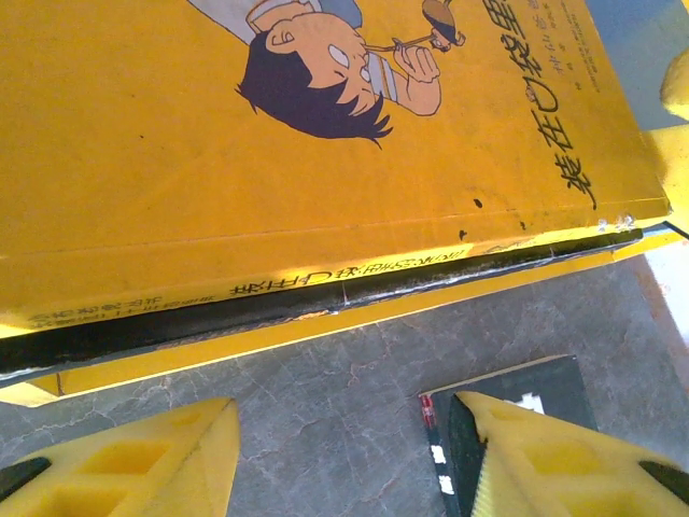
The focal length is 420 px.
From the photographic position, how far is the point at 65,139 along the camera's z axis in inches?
2.53

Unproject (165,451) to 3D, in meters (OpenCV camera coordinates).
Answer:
(-0.029, 0.031, 0.069)

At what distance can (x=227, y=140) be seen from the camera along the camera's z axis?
79 mm

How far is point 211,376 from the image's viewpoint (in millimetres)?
226

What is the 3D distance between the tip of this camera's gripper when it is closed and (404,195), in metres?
0.051

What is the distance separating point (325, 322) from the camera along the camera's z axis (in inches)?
10.04

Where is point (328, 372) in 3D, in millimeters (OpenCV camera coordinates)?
(-6, 68, 258)

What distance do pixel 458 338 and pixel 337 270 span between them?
0.252 metres

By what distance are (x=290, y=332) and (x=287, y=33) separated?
6.91 inches

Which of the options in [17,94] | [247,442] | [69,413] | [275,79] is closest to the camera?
[17,94]

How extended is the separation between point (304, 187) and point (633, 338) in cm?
46.0

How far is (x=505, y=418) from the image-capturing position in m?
0.078

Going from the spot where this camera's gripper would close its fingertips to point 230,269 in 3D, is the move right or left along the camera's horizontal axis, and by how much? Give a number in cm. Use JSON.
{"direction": "left", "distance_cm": 2.0}

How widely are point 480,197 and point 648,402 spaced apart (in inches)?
16.32

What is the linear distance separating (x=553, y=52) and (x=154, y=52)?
0.140 meters

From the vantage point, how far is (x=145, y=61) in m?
0.075

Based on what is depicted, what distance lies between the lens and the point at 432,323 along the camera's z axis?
307 mm

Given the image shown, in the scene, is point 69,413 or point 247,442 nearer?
point 69,413

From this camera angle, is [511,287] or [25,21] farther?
[511,287]

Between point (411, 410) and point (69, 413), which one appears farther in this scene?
point (411, 410)

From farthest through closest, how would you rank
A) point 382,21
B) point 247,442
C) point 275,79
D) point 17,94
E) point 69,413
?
point 247,442 → point 69,413 → point 382,21 → point 275,79 → point 17,94

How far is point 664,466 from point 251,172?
0.081 metres

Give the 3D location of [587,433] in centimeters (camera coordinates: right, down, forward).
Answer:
(4.2, 2.9, 7.1)

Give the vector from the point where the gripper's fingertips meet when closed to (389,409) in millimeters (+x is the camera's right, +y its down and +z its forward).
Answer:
(30, 61, 175)

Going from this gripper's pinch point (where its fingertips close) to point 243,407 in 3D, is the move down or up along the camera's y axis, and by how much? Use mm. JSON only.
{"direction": "down", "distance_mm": 45}

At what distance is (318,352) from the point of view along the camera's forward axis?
0.849ft

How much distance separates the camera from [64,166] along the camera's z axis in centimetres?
6.3
